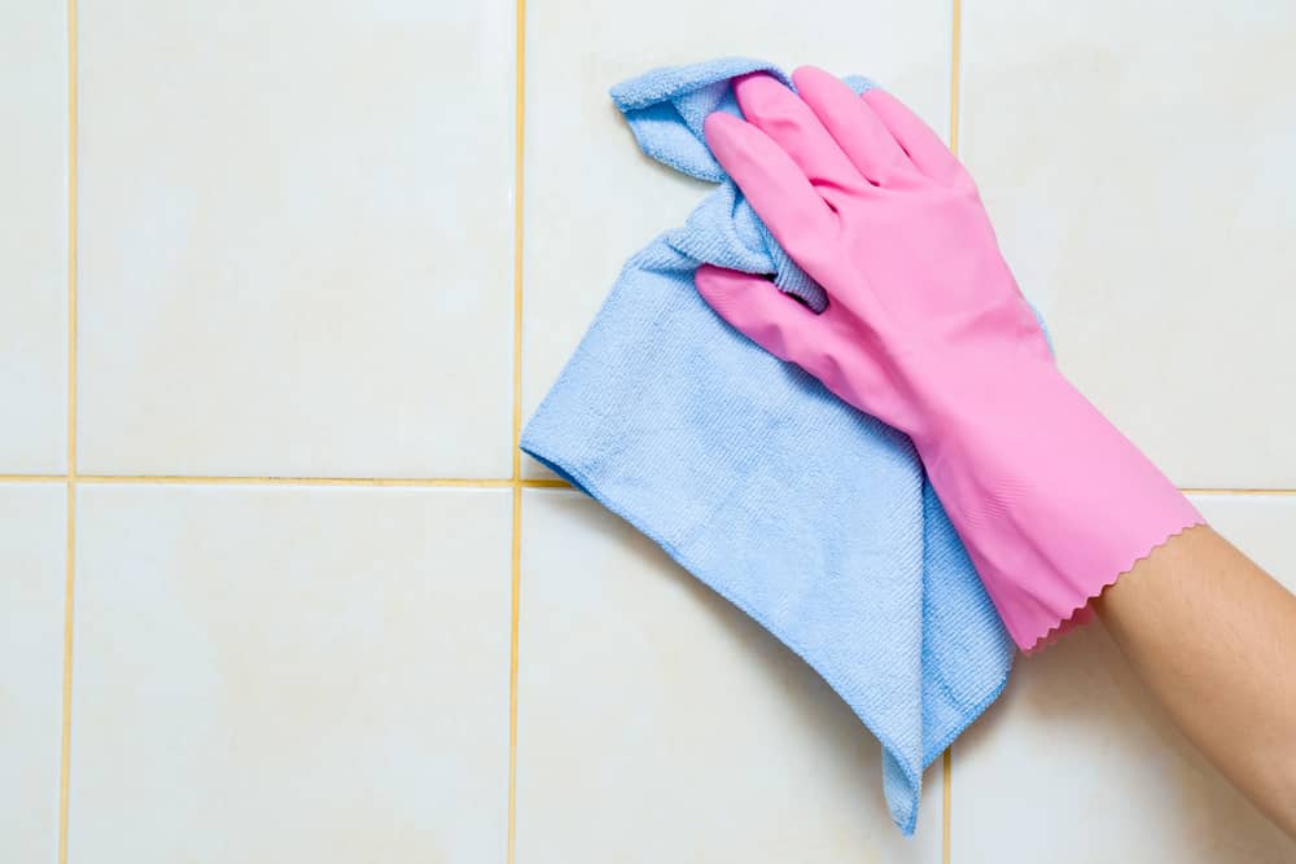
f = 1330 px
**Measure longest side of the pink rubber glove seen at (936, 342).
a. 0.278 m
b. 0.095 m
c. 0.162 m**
a

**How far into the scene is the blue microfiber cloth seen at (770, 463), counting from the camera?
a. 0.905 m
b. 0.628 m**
b

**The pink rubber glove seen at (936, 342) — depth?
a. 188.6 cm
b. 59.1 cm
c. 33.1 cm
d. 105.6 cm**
b

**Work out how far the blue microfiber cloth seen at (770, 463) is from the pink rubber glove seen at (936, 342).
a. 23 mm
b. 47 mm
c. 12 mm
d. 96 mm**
d

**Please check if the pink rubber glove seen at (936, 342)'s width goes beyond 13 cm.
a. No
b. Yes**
a

